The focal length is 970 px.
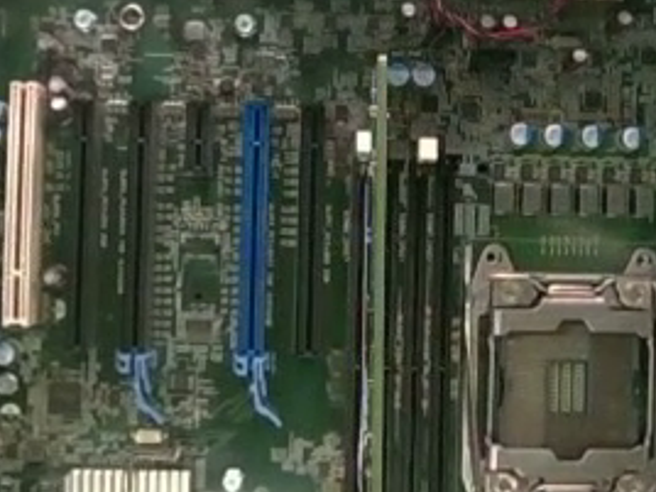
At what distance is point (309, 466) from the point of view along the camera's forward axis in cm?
35.7

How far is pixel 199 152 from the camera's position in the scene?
1.139 ft

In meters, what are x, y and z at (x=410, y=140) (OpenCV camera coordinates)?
(0.029, -0.038, 0.345)

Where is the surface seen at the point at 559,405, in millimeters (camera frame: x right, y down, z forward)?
(85, 58, 357)

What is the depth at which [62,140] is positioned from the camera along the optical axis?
350 mm

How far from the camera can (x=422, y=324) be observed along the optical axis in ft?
1.166

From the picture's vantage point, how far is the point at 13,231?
337mm

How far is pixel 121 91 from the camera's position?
0.352m

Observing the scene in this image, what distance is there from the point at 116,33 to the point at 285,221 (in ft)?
0.306

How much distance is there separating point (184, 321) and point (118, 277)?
0.029m

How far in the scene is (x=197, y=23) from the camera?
13.83 inches

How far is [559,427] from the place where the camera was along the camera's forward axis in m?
0.357

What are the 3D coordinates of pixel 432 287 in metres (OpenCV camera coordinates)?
(0.038, 0.015, 0.355)

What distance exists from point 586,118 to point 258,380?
0.154 metres

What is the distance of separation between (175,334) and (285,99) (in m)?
0.095

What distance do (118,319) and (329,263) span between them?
79 millimetres

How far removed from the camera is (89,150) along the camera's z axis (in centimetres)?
34.4

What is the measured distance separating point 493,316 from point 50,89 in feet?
0.593
